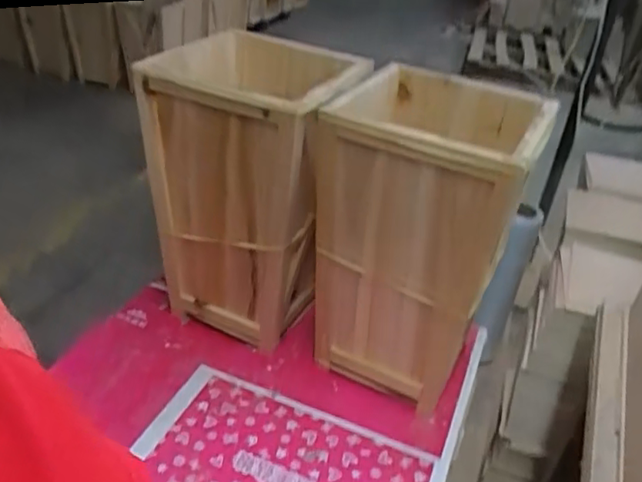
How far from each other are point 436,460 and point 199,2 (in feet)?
7.178

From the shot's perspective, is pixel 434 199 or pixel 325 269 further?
pixel 325 269

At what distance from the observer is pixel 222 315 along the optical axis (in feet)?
3.269

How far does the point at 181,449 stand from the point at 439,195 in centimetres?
49.5

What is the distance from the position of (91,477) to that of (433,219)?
60.2cm

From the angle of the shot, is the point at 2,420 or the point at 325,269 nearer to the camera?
the point at 2,420

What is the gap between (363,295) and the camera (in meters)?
0.868

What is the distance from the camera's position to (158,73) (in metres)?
0.854

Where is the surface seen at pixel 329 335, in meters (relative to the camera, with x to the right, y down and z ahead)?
(0.014, 0.152, 0.967)

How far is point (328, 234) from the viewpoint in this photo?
101.1cm

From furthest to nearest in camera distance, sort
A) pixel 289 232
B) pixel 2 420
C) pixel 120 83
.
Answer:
pixel 120 83 → pixel 289 232 → pixel 2 420

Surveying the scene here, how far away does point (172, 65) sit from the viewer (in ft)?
2.737

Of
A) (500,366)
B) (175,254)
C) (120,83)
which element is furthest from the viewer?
(120,83)

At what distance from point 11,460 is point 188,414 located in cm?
67.3

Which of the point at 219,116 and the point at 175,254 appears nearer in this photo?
the point at 219,116

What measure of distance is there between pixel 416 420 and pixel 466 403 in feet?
0.389

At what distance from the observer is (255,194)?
0.844 metres

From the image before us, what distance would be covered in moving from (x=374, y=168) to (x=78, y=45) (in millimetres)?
2268

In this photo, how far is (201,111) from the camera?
77.6cm

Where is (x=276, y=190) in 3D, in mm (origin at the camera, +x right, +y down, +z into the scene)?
(-61, -69, 822)

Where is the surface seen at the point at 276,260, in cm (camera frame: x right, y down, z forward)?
(-6.5, 2.9, 88.1)

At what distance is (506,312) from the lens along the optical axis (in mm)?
1666

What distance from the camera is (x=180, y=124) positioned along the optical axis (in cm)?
80.8
